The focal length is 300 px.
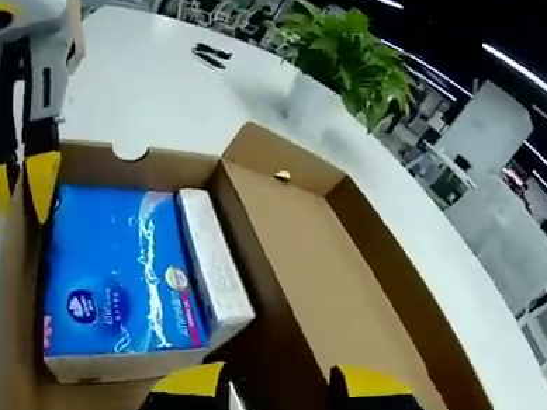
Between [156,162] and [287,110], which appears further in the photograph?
[287,110]

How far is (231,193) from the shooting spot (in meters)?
0.223

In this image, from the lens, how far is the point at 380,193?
27.35 inches

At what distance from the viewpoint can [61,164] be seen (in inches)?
6.78

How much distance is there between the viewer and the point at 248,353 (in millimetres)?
179

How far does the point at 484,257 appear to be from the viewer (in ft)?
2.768

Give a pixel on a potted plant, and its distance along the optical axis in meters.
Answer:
[349,59], 0.598 meters

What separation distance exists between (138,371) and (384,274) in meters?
0.236

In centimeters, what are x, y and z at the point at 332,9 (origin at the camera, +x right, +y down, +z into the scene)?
(112.2, -381.1, 472.7)

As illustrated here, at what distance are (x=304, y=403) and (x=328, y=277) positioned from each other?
9.9cm

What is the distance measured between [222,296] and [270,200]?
9.8 cm

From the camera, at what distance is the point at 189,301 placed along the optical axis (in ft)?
0.553

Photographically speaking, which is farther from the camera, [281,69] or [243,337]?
[281,69]

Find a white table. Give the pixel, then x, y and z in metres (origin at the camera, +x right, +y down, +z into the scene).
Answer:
(148,66), at (-0.289, -0.331, 0.597)

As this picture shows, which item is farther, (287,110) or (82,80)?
(287,110)

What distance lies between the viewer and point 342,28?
1.891ft

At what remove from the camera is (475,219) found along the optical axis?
2.964 feet

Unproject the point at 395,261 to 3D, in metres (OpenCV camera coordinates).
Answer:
(0.121, 0.054, 0.272)

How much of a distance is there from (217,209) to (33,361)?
18.1 cm
